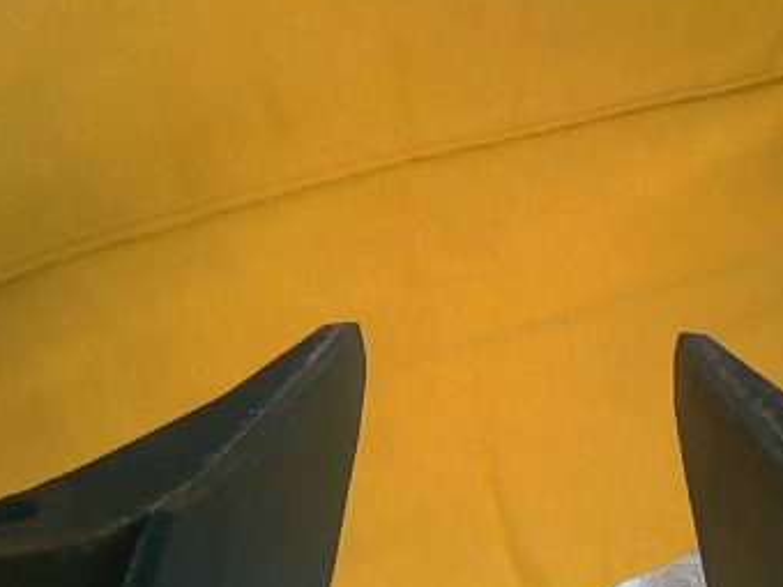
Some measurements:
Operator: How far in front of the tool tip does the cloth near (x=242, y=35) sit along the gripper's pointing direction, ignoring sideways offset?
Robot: 12.8 cm from the fingertips.
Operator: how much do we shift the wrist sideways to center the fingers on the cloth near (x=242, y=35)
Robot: From here, 8.0 cm left.
